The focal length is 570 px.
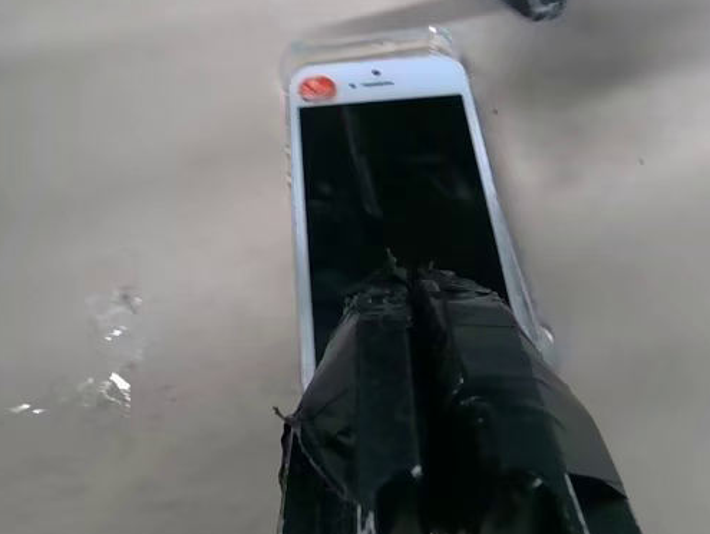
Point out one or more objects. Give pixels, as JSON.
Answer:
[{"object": "clear plastic phone case", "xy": [360, 43]}]

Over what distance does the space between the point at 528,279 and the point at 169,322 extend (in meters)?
0.098

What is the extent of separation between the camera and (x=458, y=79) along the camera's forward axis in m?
0.180

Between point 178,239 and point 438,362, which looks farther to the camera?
point 178,239

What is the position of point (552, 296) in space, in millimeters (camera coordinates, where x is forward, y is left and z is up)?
(153, -53, -8)

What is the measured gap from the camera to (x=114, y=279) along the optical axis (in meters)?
0.158

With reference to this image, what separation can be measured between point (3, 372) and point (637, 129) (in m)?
0.195

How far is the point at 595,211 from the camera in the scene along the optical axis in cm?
16.4

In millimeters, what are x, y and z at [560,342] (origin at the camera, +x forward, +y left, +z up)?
(148, -53, -19)

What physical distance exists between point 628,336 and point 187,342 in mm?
116

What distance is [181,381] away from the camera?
0.484ft

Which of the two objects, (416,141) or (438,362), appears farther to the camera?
(416,141)

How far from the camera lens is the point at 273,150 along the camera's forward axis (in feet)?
0.574

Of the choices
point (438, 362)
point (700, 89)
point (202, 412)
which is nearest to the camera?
point (438, 362)

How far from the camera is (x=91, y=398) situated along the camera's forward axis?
0.146 meters

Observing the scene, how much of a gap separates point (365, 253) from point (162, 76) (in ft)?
0.303

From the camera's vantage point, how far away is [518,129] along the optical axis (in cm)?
17.7

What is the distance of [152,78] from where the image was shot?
0.600 ft
